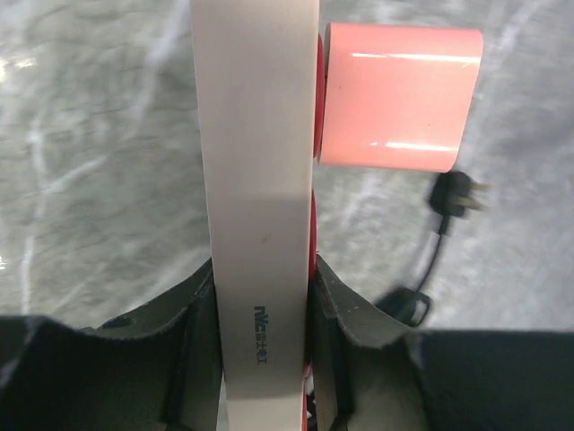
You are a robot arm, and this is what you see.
How much more distant than the spot at pixel column 283, row 202 is the spot at pixel column 173, row 250?
Answer: About 96 mm
Depth of the spot at pixel column 439, row 280 minus depth of the spot at pixel column 415, row 70?
Answer: About 241 mm
distance camera the spot at pixel column 442, row 118
Answer: About 104 mm
What depth would a depth sensor at the camera report for the spot at pixel column 205, row 16?
Answer: About 76 mm
